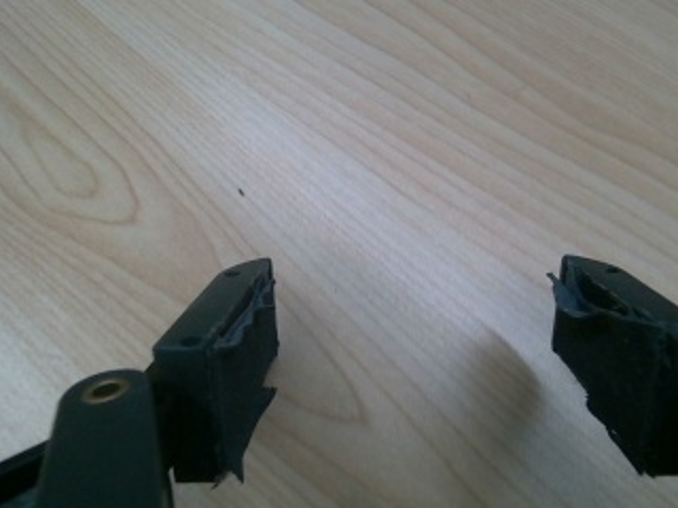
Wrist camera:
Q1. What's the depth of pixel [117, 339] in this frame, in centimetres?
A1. 11 cm

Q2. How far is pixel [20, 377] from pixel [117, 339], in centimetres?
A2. 2 cm

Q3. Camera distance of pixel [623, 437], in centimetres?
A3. 7 cm

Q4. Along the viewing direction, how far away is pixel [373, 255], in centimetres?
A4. 12 cm

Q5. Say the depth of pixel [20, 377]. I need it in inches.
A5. 4 in

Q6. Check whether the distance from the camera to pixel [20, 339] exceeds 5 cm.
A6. Yes

